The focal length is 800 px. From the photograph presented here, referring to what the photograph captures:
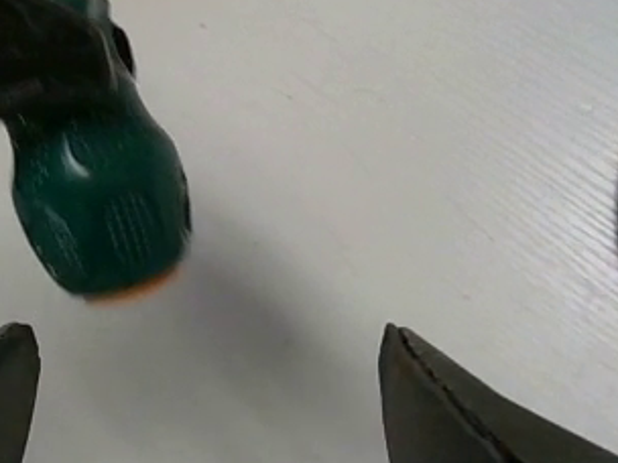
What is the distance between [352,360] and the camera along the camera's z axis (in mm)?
327

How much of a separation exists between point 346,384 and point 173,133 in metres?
0.156

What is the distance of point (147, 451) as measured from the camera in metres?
0.357

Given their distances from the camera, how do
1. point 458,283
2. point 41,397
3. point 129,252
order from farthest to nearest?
point 41,397 > point 458,283 > point 129,252

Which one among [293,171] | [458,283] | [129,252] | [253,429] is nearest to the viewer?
[129,252]

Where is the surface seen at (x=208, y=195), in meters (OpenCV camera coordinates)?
(-0.048, -0.017, 0.378)

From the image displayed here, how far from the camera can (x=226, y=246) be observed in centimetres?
36.6

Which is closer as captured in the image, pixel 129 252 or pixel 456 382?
pixel 456 382

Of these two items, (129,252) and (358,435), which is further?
(358,435)

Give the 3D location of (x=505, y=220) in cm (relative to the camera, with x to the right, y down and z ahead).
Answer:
(7.5, -0.4, 31.6)

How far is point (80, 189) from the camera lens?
0.138 metres

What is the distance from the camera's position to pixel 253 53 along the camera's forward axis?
1.270ft

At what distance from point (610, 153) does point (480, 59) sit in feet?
0.218

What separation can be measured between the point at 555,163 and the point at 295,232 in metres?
0.111

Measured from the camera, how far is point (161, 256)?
0.146 metres

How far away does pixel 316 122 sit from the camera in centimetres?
36.3

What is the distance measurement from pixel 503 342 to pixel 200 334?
0.442 feet

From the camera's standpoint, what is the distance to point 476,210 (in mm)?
321

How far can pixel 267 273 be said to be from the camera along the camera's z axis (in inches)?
13.92

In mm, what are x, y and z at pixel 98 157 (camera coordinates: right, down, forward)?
(-37, -13, 139)

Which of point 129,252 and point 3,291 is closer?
point 129,252

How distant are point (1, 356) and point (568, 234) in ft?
0.762
